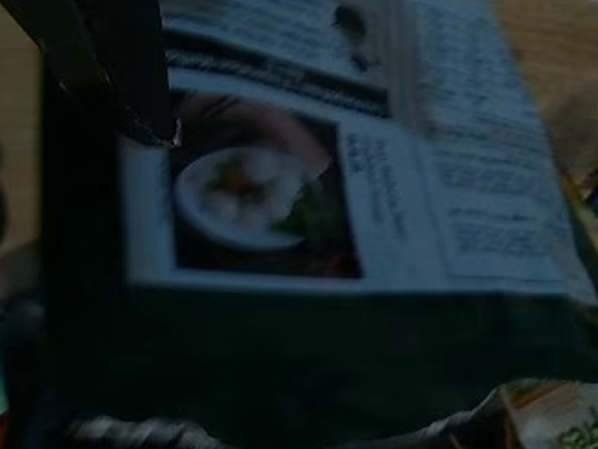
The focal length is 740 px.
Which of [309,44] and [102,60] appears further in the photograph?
[309,44]

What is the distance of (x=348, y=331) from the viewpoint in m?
0.126

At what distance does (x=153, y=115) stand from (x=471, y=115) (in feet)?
0.282

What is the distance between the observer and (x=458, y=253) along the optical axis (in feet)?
0.474

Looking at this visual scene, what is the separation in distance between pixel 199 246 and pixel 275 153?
0.023 m

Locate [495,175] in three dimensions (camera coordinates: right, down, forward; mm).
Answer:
(44, -11, 162)

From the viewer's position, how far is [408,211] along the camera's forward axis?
0.467ft

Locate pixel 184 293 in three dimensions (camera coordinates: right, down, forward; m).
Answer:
(-0.018, 0.011, 0.119)

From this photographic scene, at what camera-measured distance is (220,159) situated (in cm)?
12.9

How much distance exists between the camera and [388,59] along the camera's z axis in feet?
0.508

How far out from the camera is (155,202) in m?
0.124

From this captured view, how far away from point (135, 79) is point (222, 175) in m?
0.037

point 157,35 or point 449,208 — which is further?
point 449,208

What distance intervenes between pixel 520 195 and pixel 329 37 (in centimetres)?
5.7

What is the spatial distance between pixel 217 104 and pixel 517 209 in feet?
0.236

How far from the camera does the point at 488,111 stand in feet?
0.555

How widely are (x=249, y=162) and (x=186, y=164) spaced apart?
0.44 inches

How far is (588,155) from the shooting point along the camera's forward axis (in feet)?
1.284

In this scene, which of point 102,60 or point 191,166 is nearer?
point 102,60

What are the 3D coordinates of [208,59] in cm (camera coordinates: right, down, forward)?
(-1.6, -3.0, 13.3)

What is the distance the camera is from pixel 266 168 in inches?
5.17
